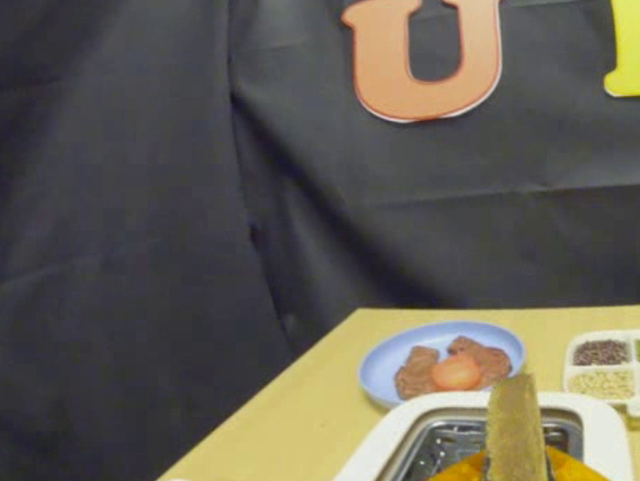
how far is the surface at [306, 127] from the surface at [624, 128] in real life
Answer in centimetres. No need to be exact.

around 57 cm

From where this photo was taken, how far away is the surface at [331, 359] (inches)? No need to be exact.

around 24 in

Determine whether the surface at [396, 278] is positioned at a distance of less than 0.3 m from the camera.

no

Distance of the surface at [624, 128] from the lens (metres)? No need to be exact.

around 0.58 m

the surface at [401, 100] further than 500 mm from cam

yes

